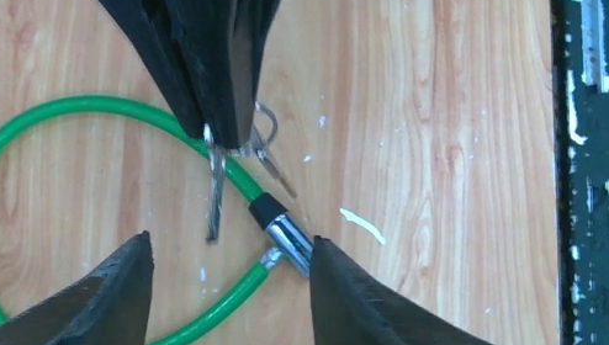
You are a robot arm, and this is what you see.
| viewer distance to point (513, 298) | 324 mm. |
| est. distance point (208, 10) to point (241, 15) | 15 mm. |
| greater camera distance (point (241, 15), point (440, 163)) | Point (440, 163). |
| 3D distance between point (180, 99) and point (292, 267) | 221 mm. |
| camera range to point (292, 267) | 327 mm. |
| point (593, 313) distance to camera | 320 mm. |
